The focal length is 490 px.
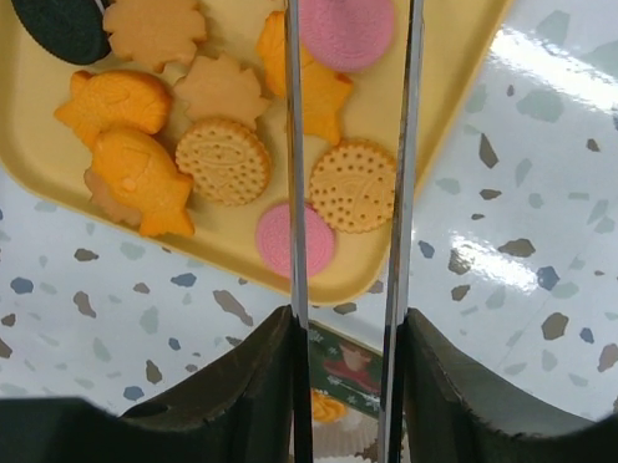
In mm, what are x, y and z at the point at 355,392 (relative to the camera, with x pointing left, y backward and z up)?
(-25, -259, -87)

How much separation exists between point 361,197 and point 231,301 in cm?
11.0

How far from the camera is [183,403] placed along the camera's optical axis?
7.7 cm

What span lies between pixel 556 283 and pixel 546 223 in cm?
3.7

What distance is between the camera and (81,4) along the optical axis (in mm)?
227

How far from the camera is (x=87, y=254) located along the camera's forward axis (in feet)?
1.011

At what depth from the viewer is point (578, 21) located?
217mm

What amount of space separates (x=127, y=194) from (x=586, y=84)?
229mm

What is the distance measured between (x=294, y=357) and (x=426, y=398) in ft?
0.150

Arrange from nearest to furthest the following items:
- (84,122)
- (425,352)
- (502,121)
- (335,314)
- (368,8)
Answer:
(425,352) → (368,8) → (502,121) → (84,122) → (335,314)

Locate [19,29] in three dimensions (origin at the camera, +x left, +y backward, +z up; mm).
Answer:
(142, -259, 99)

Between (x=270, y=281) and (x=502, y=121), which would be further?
(x=270, y=281)

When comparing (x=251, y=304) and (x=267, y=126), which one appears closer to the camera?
(x=267, y=126)

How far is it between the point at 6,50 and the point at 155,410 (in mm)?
254

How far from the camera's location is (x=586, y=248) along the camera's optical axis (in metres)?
0.253

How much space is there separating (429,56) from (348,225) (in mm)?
91

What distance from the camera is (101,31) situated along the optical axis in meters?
0.234

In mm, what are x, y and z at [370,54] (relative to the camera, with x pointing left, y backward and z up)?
(-28, -220, 79)

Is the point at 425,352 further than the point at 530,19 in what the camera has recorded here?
No

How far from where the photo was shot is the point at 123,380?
34.1 cm

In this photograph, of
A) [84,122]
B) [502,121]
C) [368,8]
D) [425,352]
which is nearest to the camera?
[425,352]

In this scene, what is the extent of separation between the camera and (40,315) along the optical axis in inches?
13.06

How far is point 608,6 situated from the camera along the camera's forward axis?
0.698ft
